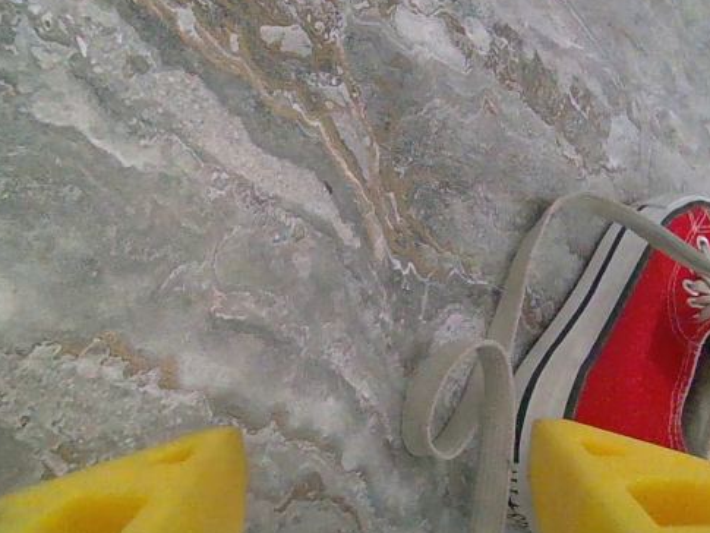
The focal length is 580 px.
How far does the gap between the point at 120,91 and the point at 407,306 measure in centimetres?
10.1

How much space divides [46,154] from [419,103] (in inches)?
4.52

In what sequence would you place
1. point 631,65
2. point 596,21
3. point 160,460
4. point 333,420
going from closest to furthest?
point 160,460
point 333,420
point 596,21
point 631,65

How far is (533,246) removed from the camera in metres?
0.218

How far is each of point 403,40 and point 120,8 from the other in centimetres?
9.1

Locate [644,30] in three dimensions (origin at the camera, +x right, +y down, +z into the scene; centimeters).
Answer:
(18.3, -14.9, 34.6)

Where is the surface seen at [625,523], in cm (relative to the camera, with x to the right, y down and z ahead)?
(2.9, 2.7, 6.1)

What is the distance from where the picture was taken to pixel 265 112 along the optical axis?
141 mm

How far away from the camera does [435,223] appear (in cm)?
18.9

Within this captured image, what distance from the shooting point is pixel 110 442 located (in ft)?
0.374

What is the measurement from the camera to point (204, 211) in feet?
0.422

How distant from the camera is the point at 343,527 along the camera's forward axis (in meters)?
0.157

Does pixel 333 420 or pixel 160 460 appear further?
pixel 333 420

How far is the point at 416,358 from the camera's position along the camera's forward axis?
0.180 metres

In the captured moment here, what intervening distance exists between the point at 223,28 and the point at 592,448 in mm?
116

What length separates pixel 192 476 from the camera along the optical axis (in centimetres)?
7.6

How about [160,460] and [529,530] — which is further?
[529,530]

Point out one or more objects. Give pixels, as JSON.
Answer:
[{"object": "loose lace", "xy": [495, 457]}]
